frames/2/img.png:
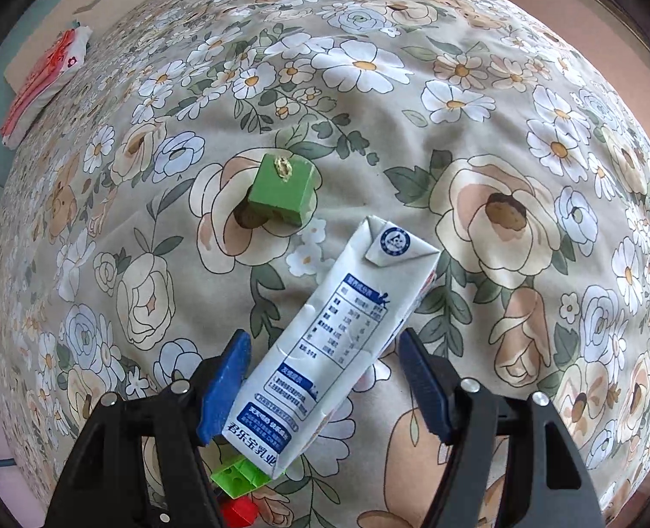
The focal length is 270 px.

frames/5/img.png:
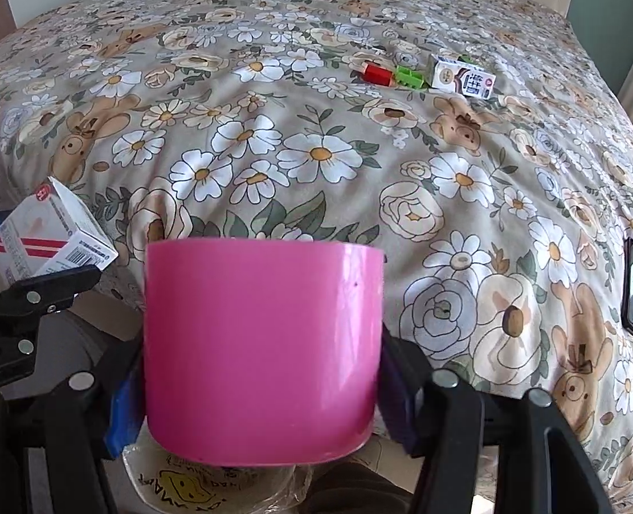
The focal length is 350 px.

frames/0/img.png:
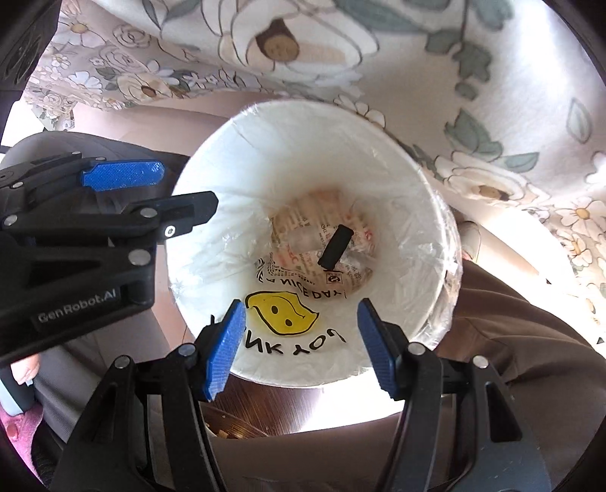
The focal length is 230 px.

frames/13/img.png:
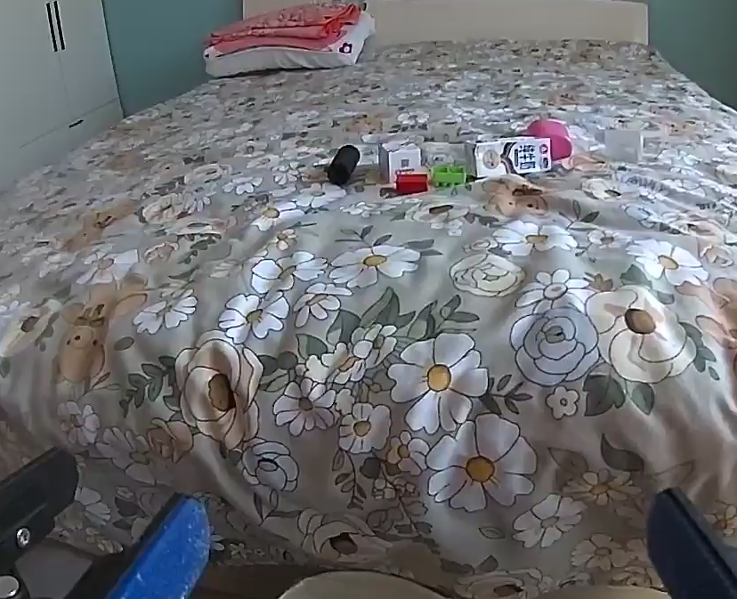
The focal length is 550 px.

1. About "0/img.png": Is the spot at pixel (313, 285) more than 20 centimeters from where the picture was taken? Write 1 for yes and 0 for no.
1
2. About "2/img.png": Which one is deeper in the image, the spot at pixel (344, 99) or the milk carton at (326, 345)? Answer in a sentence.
The farther one is the spot at pixel (344, 99).
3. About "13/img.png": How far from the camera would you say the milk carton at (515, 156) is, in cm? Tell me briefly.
Estimated at 72.1 centimeters.
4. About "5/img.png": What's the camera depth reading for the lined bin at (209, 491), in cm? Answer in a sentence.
That's 48.9 centimeters.
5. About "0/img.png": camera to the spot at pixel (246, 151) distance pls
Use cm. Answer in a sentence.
I'd say 22.5 centimeters.
